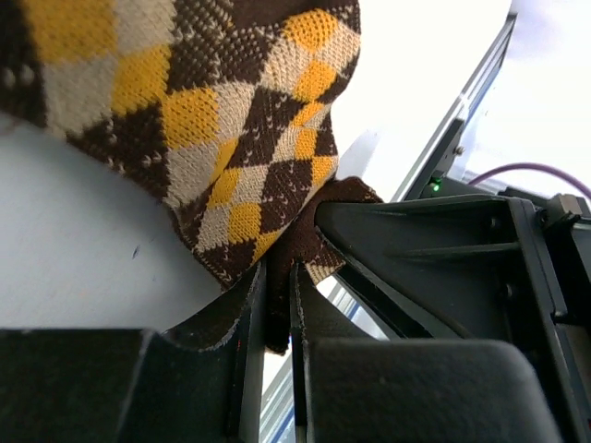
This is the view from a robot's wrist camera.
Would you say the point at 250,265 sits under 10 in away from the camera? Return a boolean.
True
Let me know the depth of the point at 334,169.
About 5.9 in from the camera.
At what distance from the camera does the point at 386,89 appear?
Roughly 7.8 in.
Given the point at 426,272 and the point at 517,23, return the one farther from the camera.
Farther: the point at 517,23
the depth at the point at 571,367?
Close to 4.3 in.
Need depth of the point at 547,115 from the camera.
Somewhere near 20.7 in.
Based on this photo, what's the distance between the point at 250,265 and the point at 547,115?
Straight line: 22.9 in.
